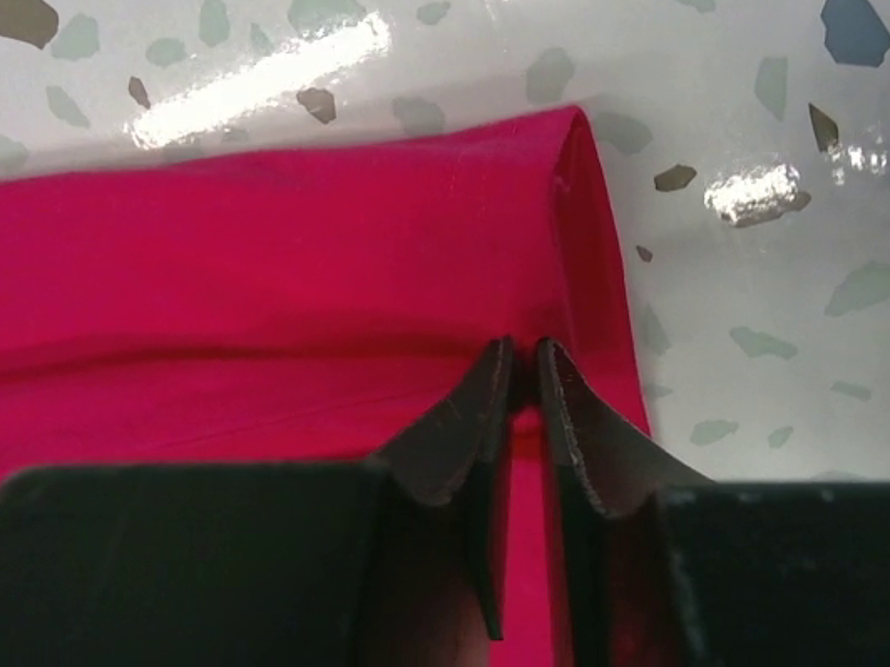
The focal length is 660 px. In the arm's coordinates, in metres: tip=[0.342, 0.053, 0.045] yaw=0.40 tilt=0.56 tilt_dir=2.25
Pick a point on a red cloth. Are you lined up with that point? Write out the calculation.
Red cloth: pixel (266, 303)
Going straight down, the gripper lands at: (539, 318)
Offset right in the picture ≈ -0.078 m
Offset up in the picture ≈ -0.002 m
Picture right, in the arm's axes = (cos(yaw), sin(yaw)) = (cos(0.40), sin(0.40)) = (0.921, 0.389)
Picture up, in the arm's axes = (-sin(yaw), cos(yaw)) = (-0.389, 0.921)
Move = offset right · picture right + offset up · picture up = -0.078 · (0.921, 0.389) + (-0.002) · (-0.389, 0.921) = (-0.071, -0.032) m
Target = tip + move = (0.342, 0.053) + (-0.071, -0.032) = (0.271, 0.021) m
Distance to move = √((-0.071)² + (-0.032)²) = 0.078 m
Lined up (within 0.02 m)? 0.078 ≥ 0.02, so no
